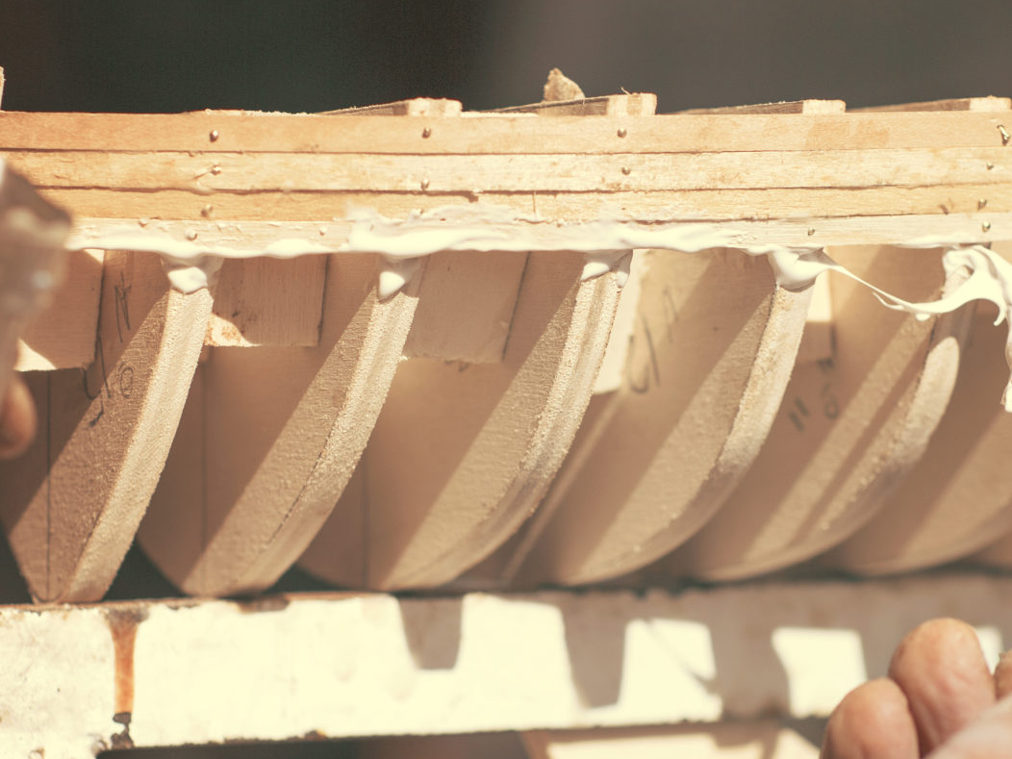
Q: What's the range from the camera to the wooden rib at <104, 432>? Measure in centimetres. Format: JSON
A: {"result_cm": 46.5}
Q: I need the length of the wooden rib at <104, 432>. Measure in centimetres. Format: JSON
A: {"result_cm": 7.0}
